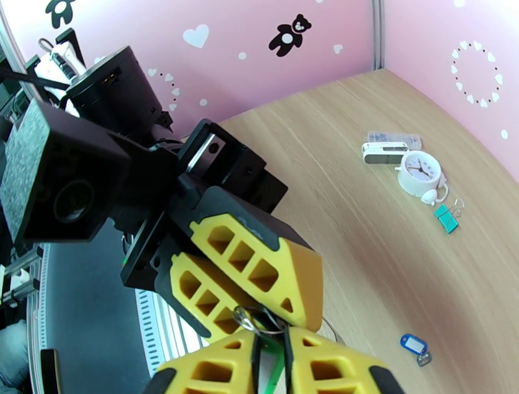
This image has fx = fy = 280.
lateral gap to the blue key at (412, 343) = right: 8.2 inches
TCP vertical move in camera frame for the blue key at (412, 343) = down
the blue key at (412, 343) camera depth = 12.4 inches
